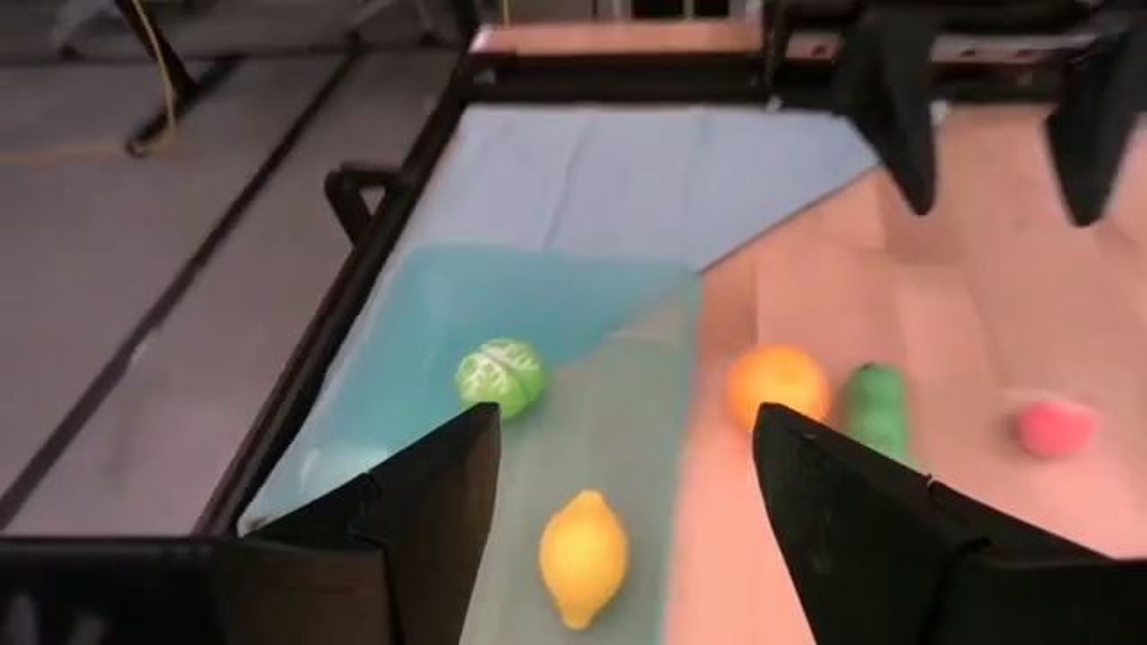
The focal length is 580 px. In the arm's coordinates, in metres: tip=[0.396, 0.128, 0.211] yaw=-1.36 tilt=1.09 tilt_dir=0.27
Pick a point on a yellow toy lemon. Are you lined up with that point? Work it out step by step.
Yellow toy lemon: at (583, 552)
Spot straight below the gripper: below the image
Offset right in the image: about -0.029 m
Offset up in the image: about 0.044 m
Image right, in the arm's axes = (cos(yaw), sin(yaw)) = (cos(-1.36), sin(-1.36)) = (0.209, -0.978)
Image up, in the arm's axes = (-sin(yaw), cos(yaw)) = (0.978, 0.209)
Move = offset right * image right + offset up * image up = -0.029 * (0.209, -0.978) + 0.044 * (0.978, 0.209) = (0.037, 0.038) m
Target = tip + move = (0.396, 0.128) + (0.037, 0.038) = (0.433, 0.166) m
Length of the move = sqrt(0.037^2 + 0.038^2) = 0.053 m
Lined up (within 0.02 m)? 0.053 >= 0.02, so no
